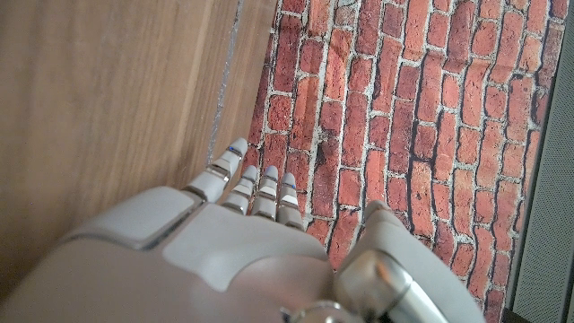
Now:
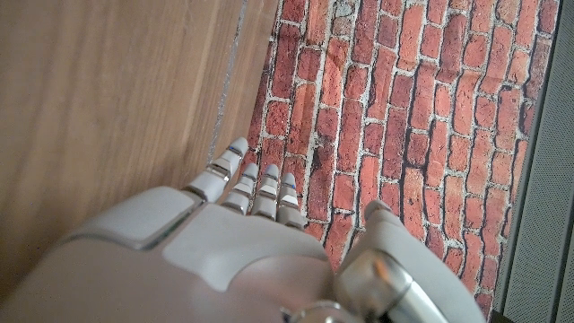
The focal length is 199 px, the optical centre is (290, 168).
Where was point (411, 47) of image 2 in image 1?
[417, 36]
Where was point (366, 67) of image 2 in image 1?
[370, 58]
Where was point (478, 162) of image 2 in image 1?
[488, 155]
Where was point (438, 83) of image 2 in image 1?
[445, 73]
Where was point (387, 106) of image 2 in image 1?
[393, 98]
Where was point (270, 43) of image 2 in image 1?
[271, 35]
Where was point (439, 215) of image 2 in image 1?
[448, 210]
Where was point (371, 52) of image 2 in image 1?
[376, 42]
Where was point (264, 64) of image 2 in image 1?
[264, 57]
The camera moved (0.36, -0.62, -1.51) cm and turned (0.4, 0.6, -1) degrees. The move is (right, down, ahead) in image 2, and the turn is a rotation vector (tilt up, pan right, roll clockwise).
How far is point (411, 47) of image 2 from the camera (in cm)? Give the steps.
Match in image 1: (417, 36)
Lens distortion: small, but non-square pixels can throw off triangulation
Depth ≈ 57.0 cm
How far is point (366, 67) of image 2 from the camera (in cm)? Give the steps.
Match in image 1: (370, 58)
Lens distortion: small, but non-square pixels can throw off triangulation
Depth ≈ 55.4 cm
